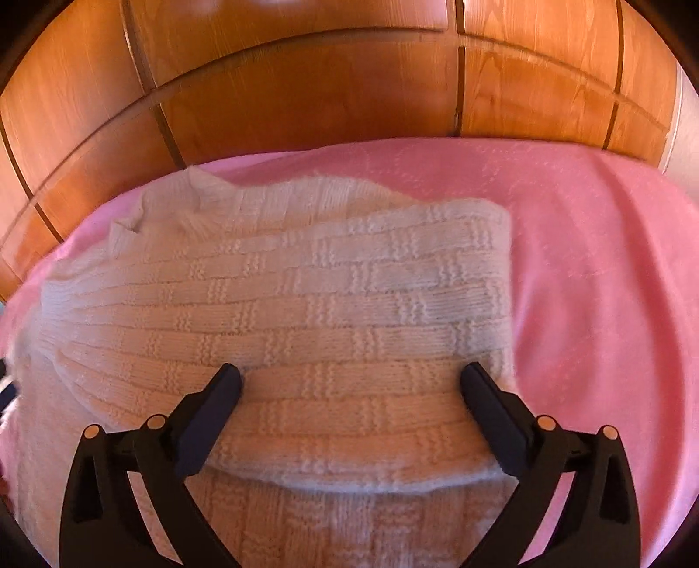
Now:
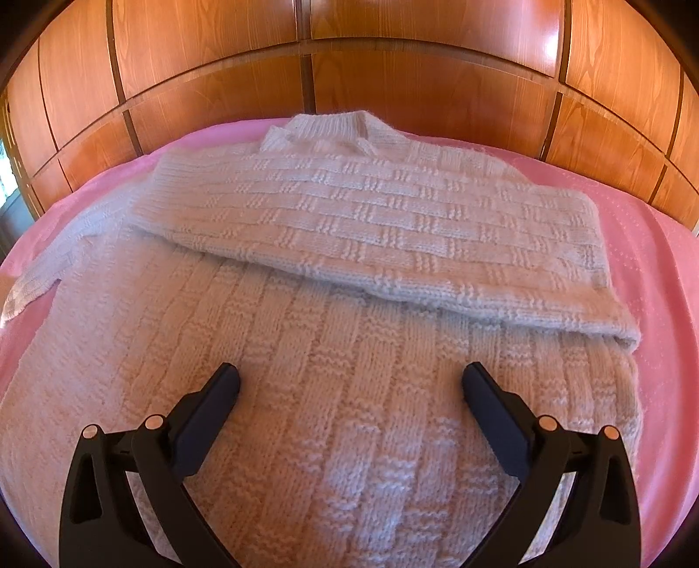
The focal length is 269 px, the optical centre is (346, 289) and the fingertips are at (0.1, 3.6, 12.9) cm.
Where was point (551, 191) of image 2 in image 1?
[412, 216]
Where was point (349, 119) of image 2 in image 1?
[186, 180]
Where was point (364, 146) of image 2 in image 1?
[184, 221]
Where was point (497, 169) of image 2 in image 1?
[337, 196]
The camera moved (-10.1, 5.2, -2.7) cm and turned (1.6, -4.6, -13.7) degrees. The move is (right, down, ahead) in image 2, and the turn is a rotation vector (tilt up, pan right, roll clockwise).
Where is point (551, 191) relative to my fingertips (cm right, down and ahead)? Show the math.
Match in image 1: (412, 216)
Lens distortion: too large to triangulate
Depth by eye ≈ 14.5 cm
Right of the camera ≈ 15.1 cm
Down from the camera ≈ -7.3 cm
Offset = (right, down, depth) - fingertips = (15.1, -7.3, 14.5) - (0.1, 3.6, 12.9) = (15.0, -10.9, 1.6) cm
Would closing now pinch that exact spot? no
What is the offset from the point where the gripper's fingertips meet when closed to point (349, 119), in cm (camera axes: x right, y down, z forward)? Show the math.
Match in image 1: (186, 180)
Lens distortion: too large to triangulate
Depth by eye ≈ 21.8 cm
Right of the camera ≈ 0.3 cm
Down from the camera ≈ -16.1 cm
Offset = (right, down, depth) - fingertips = (0.3, -16.1, 21.8) - (0.1, 3.6, 12.9) = (0.2, -19.7, 8.9) cm
Would closing now pinch that exact spot? no
